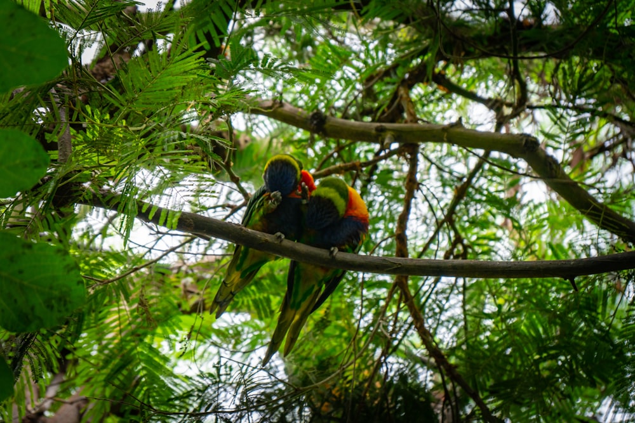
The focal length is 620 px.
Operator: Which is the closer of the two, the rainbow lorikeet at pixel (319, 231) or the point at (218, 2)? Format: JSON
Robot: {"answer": "point at (218, 2)"}
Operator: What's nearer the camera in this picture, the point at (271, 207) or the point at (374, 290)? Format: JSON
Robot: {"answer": "point at (271, 207)"}
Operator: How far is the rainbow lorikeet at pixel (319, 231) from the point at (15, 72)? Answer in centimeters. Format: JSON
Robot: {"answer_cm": 46.1}
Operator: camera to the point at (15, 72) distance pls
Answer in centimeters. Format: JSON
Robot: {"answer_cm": 39.8}
